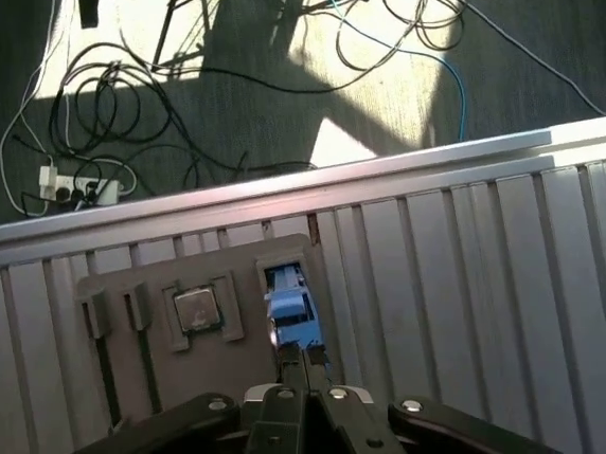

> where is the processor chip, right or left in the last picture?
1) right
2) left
2)
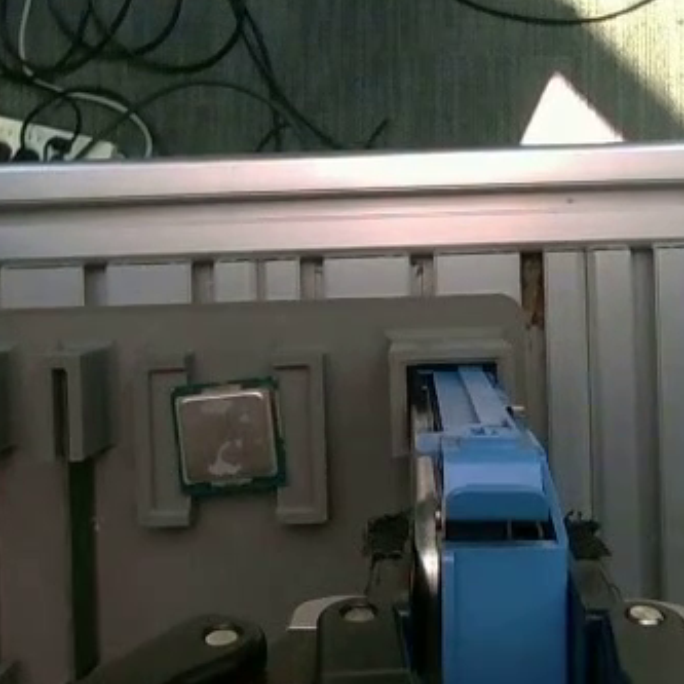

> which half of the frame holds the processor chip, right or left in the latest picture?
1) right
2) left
2)
